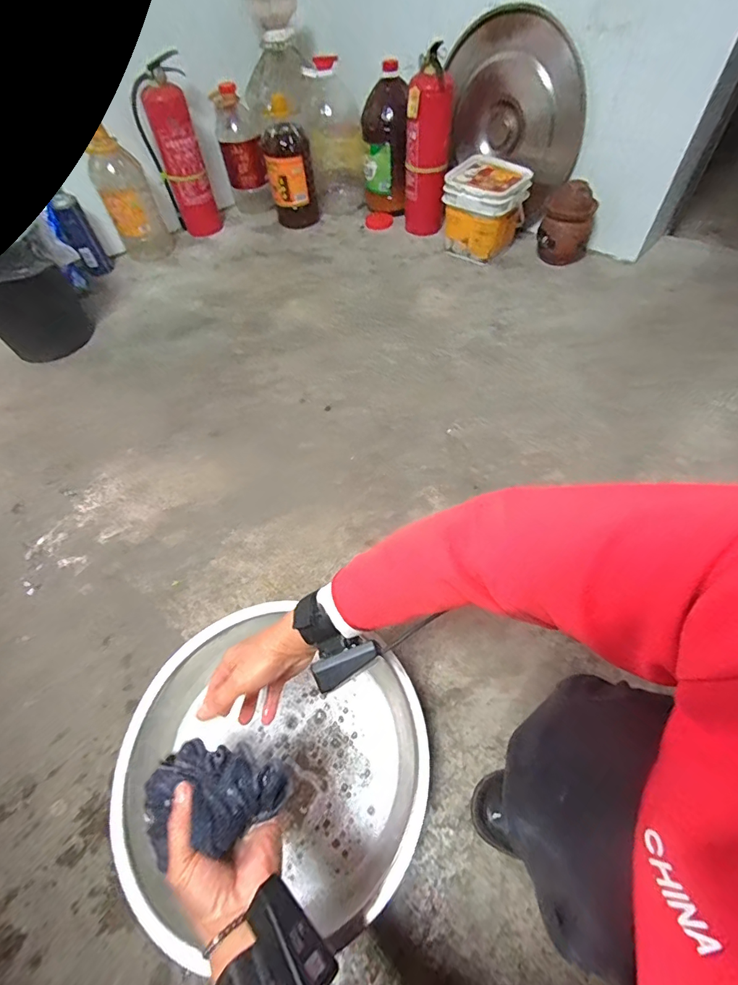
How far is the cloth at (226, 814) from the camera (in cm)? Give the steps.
Edge pixels: (145, 794), (289, 794)
True size ~ 13.8 cm
Size in pixels = 289 - 145 = 144 px
Focal length ~ 420 px
Depth = focal length * true size / size in pixels = 420 * 13.8 / 144 = 40.2 cm
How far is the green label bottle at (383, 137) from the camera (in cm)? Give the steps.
Edge pixels: (385, 59), (380, 213)
True size ~ 51.9 cm
Size in pixels = sqrt((385 - 380)**2 + (213 - 59)**2) = 154 px
Depth = focal length * true size / size in pixels = 420 * 51.9 / 154 = 141.5 cm
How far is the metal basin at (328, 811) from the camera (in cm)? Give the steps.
Edge pixels: (209, 625), (207, 978)
True size ~ 45.2 cm
Size in pixels = sqrt((209 - 207)**2 + (978 - 625)**2) = 353 px
Depth = focal length * true size / size in pixels = 420 * 45.2 / 353 = 53.8 cm
